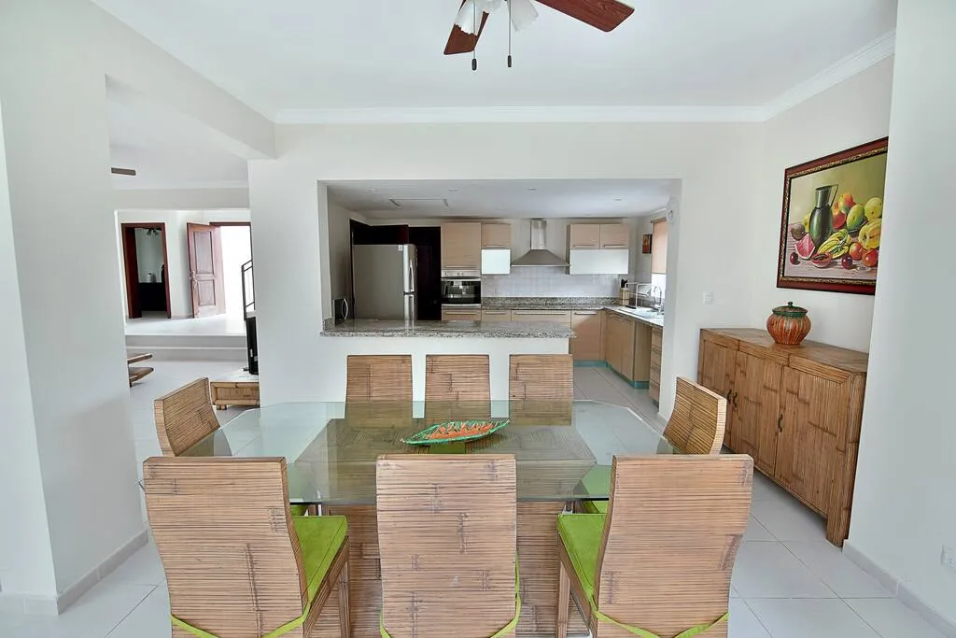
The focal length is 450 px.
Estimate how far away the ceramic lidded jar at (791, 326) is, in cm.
278.7
